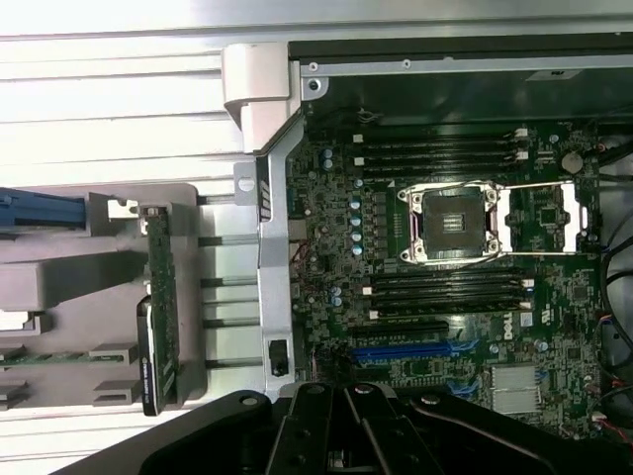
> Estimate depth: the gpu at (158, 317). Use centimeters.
30.1 centimeters
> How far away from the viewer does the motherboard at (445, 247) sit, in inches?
14.1 inches
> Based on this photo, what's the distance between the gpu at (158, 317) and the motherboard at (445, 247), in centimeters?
25.4 centimeters
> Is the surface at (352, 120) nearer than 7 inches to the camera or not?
no
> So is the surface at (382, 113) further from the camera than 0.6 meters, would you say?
no
